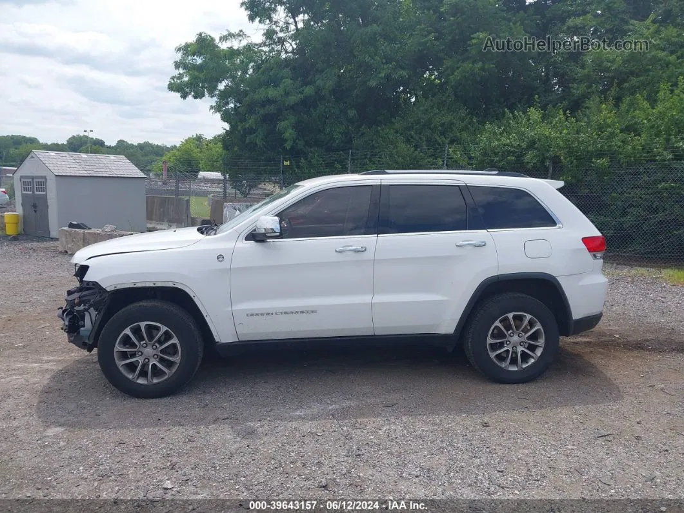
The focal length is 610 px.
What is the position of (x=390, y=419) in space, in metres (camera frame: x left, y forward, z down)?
(-0.37, 4.64, 1.24)

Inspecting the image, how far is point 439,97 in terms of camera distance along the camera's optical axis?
2009 cm

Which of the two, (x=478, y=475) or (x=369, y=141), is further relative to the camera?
(x=369, y=141)

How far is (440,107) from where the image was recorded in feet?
65.2

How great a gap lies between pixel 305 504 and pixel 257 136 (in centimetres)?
1694

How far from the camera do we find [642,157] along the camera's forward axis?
11867mm

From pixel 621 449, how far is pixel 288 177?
14798 millimetres

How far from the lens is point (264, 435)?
438 cm

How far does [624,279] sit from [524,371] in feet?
20.0

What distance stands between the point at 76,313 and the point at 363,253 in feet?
8.16

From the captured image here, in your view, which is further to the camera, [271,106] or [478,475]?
[271,106]

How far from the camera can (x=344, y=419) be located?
4648 mm

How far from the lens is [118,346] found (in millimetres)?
4996

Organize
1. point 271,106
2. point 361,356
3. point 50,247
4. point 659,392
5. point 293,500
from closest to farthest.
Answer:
point 293,500 → point 659,392 → point 361,356 → point 50,247 → point 271,106

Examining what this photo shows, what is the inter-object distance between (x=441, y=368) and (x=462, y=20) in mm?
16851

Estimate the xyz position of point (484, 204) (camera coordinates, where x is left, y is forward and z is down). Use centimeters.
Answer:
(-127, 544, -47)

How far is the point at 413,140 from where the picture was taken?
1886 cm

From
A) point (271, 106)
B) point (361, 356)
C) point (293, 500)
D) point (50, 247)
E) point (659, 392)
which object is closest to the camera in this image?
point (293, 500)

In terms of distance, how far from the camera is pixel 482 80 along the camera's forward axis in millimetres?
19953

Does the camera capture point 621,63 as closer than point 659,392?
No

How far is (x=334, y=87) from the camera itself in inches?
785

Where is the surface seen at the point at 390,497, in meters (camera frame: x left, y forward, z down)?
(-0.28, 3.53, 1.40)

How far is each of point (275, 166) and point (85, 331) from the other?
14.4 m
